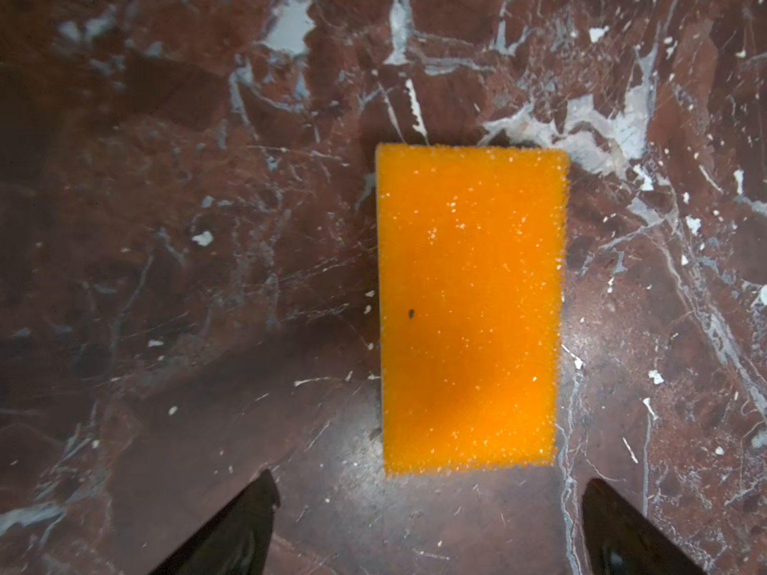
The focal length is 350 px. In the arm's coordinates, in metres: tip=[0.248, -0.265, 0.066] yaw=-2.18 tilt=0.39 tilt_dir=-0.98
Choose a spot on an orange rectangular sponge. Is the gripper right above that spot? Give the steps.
Orange rectangular sponge: at (471, 207)
Going straight down, the gripper lands at: (413, 436)
Gap right in the picture ≈ 0.022 m
Gap up in the picture ≈ 0.079 m
Picture right, in the arm's axes = (cos(yaw), sin(yaw)) = (cos(-2.18), sin(-2.18)) = (-0.572, -0.820)
Picture up, in the arm's axes = (-sin(yaw), cos(yaw)) = (0.820, -0.572)
Move = gap right * picture right + gap up * picture up = 0.022 * (-0.572, -0.820) + 0.079 * (0.820, -0.572) = (0.052, -0.063) m
Target = tip + move = (0.248, -0.265) + (0.052, -0.063) = (0.300, -0.328) m
Length of the move = sqrt(0.052^2 + (-0.063)^2) = 0.082 m
Lined up (within 0.02 m)? 0.082 >= 0.02, so no
